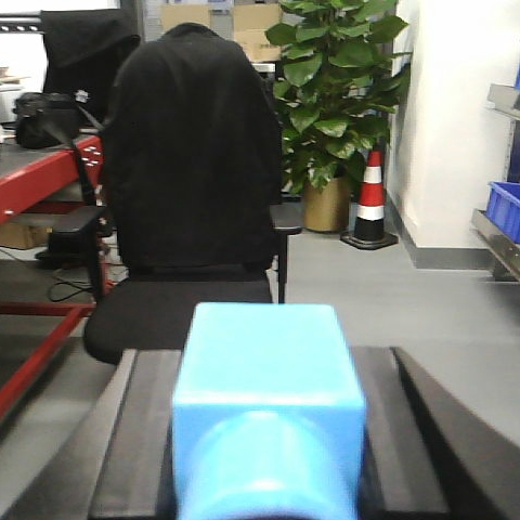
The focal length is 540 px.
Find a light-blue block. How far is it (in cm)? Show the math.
Position in the image: (269, 400)
Endpoints: (172, 411), (364, 411)
Apparent span = 364 - 172 = 192 px
True span ~ 2.9 cm
Distance = focal length * true span / apparent span = 540 * 2.9 / 192 = 8.2 cm
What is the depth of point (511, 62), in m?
2.194
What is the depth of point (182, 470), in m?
0.079
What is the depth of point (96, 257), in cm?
153.4
